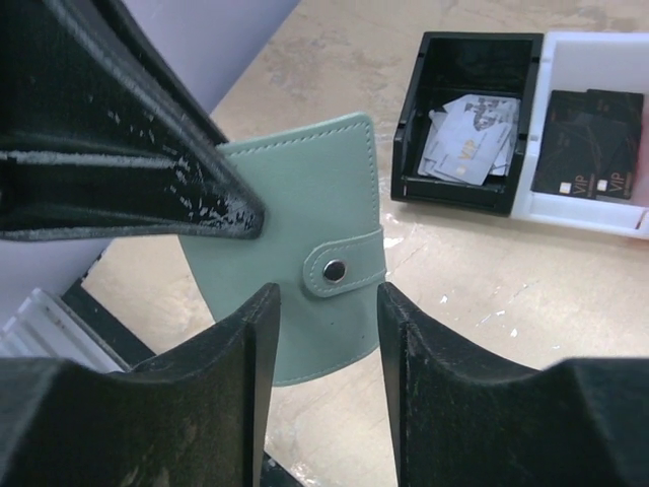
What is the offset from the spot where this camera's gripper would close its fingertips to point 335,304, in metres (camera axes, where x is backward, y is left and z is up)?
(-0.017, -0.003, -0.008)

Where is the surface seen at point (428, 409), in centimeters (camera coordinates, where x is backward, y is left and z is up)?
(-6.9, -1.7, -2.8)

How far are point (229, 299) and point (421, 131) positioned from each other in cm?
36.7

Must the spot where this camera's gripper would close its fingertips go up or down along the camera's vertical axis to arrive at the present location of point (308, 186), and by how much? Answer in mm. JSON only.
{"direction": "up", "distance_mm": 37}

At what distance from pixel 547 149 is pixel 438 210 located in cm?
12.6

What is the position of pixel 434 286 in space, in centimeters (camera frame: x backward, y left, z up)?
(-41.2, -10.7, -3.9)

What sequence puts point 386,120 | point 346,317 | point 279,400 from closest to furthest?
1. point 346,317
2. point 279,400
3. point 386,120

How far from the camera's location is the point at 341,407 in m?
0.395

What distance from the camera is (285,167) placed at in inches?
5.21

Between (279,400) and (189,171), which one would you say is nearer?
(189,171)

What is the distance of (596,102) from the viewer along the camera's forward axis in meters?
0.417

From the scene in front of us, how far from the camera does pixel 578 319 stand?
1.209 ft

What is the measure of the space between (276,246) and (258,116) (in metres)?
0.454

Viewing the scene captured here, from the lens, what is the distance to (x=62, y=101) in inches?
4.09

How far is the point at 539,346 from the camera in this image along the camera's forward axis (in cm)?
36.9

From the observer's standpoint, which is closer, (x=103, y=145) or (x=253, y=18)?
(x=103, y=145)

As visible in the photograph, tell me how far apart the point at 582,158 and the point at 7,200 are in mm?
454

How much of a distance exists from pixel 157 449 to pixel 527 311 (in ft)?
1.296

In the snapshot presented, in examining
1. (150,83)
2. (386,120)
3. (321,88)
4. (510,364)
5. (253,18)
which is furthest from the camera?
(253,18)

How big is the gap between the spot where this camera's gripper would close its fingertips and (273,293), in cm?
2.5

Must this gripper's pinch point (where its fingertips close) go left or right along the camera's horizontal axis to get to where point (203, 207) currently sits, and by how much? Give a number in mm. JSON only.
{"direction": "left", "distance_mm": 40}

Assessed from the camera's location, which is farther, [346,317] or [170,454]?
[346,317]

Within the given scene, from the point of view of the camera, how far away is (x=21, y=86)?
0.101m

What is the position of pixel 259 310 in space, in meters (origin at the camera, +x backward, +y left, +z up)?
(-0.112, 0.020, -0.017)

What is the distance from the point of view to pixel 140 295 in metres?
0.500

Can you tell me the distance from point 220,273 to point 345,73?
0.465m

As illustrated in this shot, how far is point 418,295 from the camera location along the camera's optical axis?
1.355 feet
